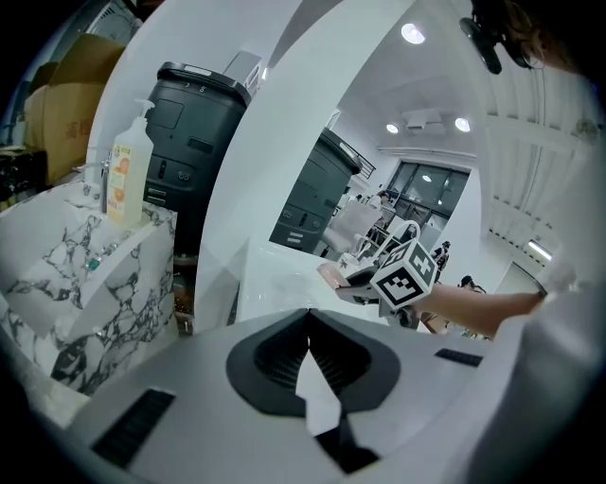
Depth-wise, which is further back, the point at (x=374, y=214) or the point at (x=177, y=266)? The point at (x=374, y=214)
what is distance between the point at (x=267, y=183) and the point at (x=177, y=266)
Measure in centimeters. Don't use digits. Seventy-five centimetres
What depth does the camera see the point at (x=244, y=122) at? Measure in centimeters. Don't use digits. Twenty-nine centimetres
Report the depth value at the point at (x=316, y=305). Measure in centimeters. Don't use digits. Thirty-six centimetres
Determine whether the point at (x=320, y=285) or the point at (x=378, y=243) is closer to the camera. The point at (x=320, y=285)
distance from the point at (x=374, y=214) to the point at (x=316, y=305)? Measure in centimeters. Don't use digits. One hundred thirty-six centimetres
